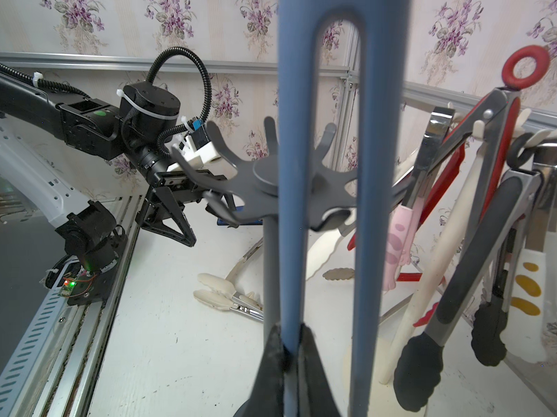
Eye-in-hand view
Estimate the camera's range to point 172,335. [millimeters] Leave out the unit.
457
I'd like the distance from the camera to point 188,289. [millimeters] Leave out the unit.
541
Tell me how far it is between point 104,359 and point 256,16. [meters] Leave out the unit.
0.837
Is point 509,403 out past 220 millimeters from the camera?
Yes.
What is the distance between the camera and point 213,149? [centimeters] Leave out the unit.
32.5
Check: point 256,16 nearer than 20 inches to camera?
No.
